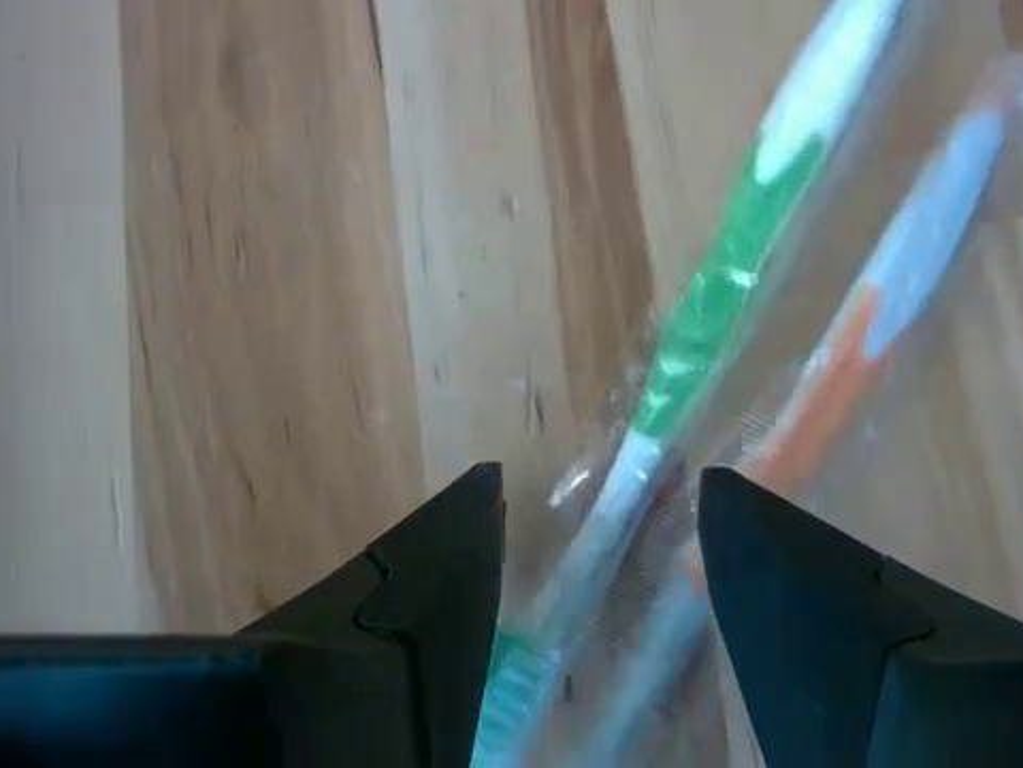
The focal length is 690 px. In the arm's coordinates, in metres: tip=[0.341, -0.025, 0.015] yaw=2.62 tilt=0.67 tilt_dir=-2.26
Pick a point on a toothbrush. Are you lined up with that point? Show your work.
Toothbrush: pixel (847, 43)
Going straight down, the gripper lands at: (602, 512)
Gap right in the image ≈ 0.050 m
Gap up in the image ≈ 0.090 m
Image right, in the arm's axes = (cos(yaw), sin(yaw)) = (cos(2.62), sin(2.62)) = (-0.867, 0.498)
Image up, in the arm's axes = (-sin(yaw), cos(yaw)) = (-0.498, -0.867)
Move = gap right · image right + gap up · image up = 0.050 · (-0.867, 0.498) + 0.090 · (-0.498, -0.867) = (-0.088, -0.053) m
Goal = tip + move = (0.341, -0.025) + (-0.088, -0.053) = (0.253, -0.078) m
Length of the move = √((-0.088)² + (-0.053)²) = 0.103 m
Lined up (within 0.02 m)? 0.103 ≥ 0.02, so no
